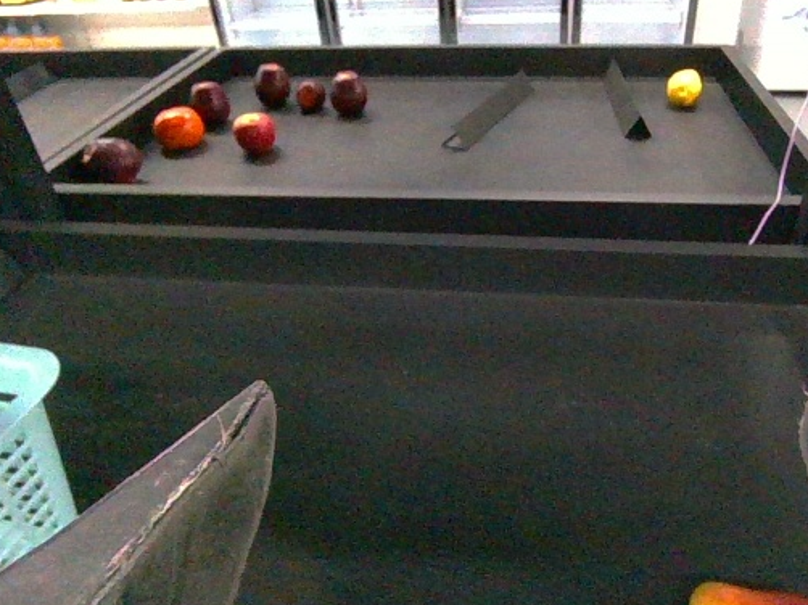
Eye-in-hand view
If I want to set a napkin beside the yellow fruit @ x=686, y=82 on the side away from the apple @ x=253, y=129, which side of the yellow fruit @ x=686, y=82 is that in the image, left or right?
right

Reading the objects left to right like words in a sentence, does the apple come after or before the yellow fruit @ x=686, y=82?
before

